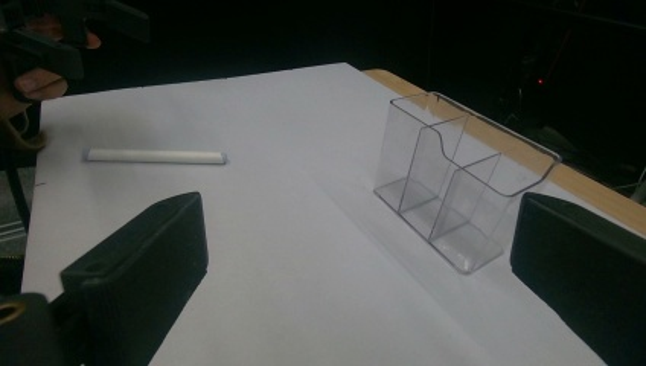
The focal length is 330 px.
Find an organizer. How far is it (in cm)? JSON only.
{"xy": [431, 186], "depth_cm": 27.5}
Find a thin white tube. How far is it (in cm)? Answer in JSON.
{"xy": [98, 154], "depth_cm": 35.0}
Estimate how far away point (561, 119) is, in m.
1.888
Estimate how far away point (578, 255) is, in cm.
7.0
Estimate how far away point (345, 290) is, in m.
0.252
